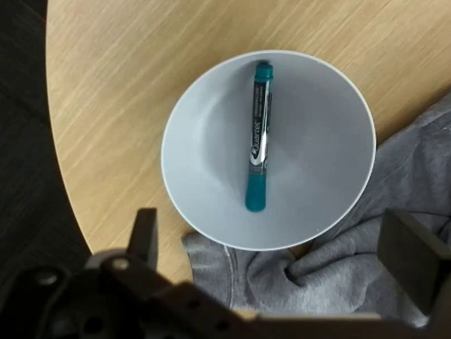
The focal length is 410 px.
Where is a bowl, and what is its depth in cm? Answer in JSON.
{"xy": [323, 140], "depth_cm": 37.2}
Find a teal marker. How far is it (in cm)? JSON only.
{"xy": [255, 201], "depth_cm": 38.9}
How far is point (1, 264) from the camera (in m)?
1.306
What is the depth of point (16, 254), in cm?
129.1
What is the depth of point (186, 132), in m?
0.347
